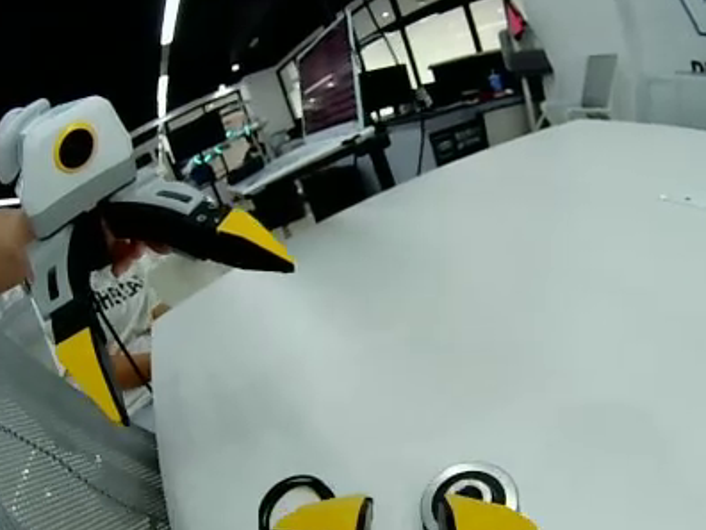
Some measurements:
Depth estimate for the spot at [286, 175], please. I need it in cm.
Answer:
about 63.6 centimetres
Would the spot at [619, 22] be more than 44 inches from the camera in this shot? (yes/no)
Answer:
yes
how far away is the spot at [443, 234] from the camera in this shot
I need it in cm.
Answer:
about 42.4 centimetres
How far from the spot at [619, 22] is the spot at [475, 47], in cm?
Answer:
about 185.4 centimetres
